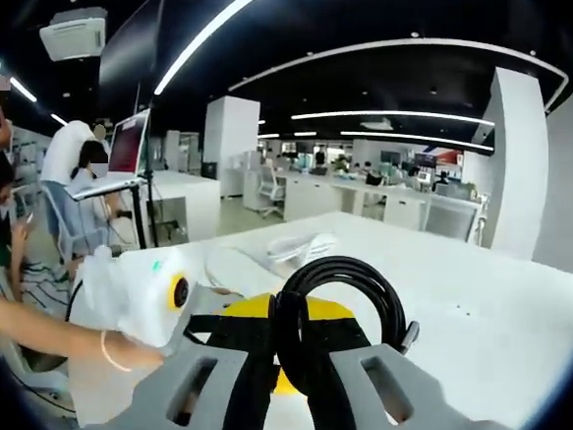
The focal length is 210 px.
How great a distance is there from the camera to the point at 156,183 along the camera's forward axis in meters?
1.774

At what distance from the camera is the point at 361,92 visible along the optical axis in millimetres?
3460

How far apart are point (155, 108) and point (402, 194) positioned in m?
5.878

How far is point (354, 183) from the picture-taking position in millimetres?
2860

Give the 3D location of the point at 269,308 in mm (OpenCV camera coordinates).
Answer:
(-8, 46, 96)

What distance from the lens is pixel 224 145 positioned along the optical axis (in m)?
4.338

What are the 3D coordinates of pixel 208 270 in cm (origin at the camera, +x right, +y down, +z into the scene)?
(-18.1, 13.0, 45.1)

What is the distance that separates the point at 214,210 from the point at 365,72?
122.89 inches

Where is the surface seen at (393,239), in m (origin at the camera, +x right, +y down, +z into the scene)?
(0.406, 0.097, 0.713)

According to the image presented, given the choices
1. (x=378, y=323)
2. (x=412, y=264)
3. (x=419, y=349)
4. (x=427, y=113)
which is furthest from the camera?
(x=427, y=113)

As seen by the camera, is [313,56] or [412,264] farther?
[313,56]

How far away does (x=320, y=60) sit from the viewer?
2568 mm

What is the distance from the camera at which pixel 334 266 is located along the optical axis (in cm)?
12.9

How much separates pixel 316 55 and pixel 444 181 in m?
3.254

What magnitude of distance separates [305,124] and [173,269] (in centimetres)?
550.4

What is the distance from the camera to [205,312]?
0.508 feet

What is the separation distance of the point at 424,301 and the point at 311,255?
0.312 meters

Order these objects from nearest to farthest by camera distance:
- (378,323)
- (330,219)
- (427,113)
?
1. (378,323)
2. (330,219)
3. (427,113)

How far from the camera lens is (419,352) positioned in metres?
0.219

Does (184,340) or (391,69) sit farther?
(391,69)

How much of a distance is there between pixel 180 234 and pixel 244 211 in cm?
179.5

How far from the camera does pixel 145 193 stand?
154.7cm

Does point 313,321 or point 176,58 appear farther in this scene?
point 176,58
